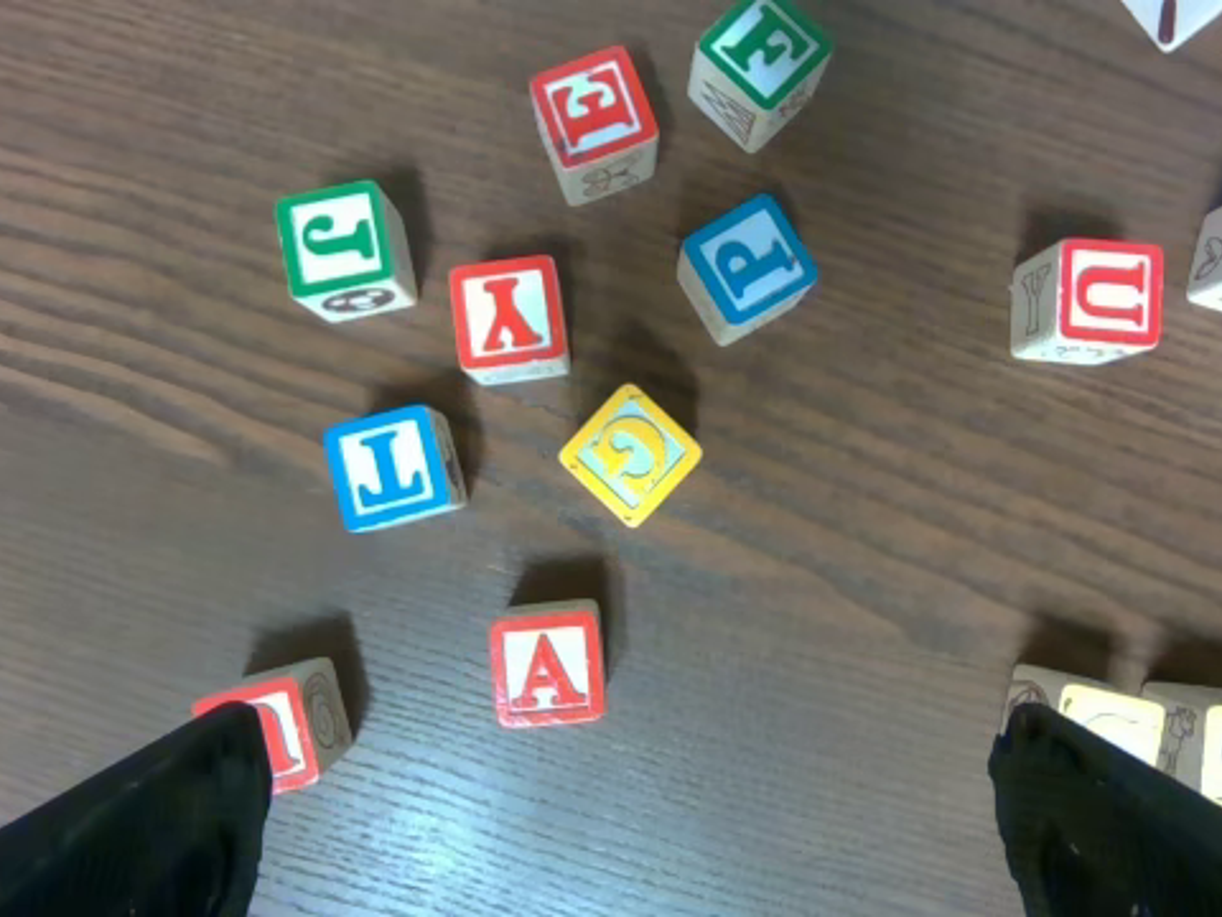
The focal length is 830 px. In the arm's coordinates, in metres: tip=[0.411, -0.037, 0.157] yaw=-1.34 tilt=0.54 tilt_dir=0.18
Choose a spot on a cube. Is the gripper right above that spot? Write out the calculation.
Cube: pixel (390, 449)
Where the gripper would land: (603, 616)
Error right in the image ≈ -0.060 m
Error up in the image ≈ 0.046 m
Image right, in the arm's axes = (cos(yaw), sin(yaw)) = (cos(-1.34), sin(-1.34)) = (0.229, -0.973)
Image up, in the arm's axes = (-sin(yaw), cos(yaw)) = (0.973, 0.229)
Move = error right × image right + error up × image up = -0.060 × (0.229, -0.973) + 0.046 × (0.973, 0.229) = (0.031, 0.069) m
Goal = tip + move = (0.411, -0.037) + (0.031, 0.069) = (0.442, 0.032) m
Length of the move = √(0.031² + 0.069²) = 0.076 m
Lined up (within 0.02 m)? 0.076 ≥ 0.02, so no
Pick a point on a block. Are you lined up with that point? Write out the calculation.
Block: pixel (747, 268)
Where the gripper would land: (603, 616)
Error right in the image ≈ 0.040 m
Error up in the image ≈ 0.099 m
Image right, in the arm's axes = (cos(yaw), sin(yaw)) = (cos(-1.34), sin(-1.34)) = (0.229, -0.973)
Image up, in the arm's axes = (-sin(yaw), cos(yaw)) = (0.973, 0.229)
Move = error right × image right + error up × image up = 0.040 × (0.229, -0.973) + 0.099 × (0.973, 0.229) = (0.105, -0.016) m
Goal = tip + move = (0.411, -0.037) + (0.105, -0.016) = (0.516, -0.053) m
Length of the move = √(0.105² + (-0.016)²) = 0.106 m
Lined up (within 0.02 m)? 0.106 ≥ 0.02, so no
